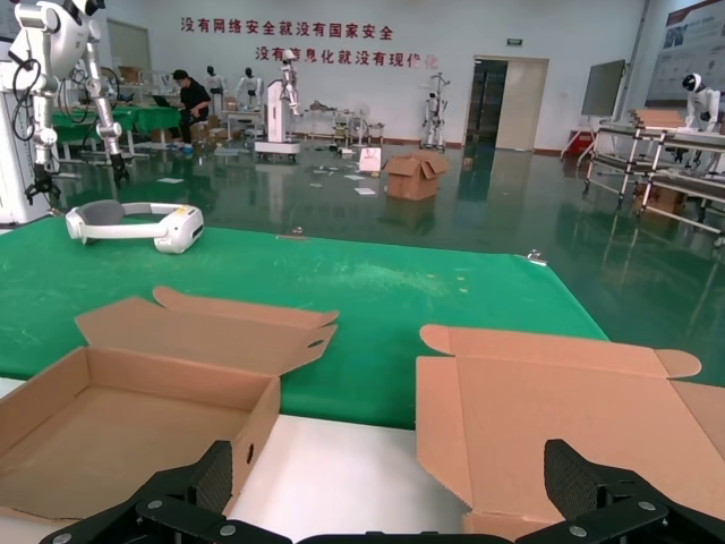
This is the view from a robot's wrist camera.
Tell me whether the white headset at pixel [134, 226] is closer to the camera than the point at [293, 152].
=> Yes.
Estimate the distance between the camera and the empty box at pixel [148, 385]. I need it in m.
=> 0.52
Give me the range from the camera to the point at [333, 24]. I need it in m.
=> 5.96
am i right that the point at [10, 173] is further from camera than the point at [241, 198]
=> No.
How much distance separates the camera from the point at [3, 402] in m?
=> 0.42
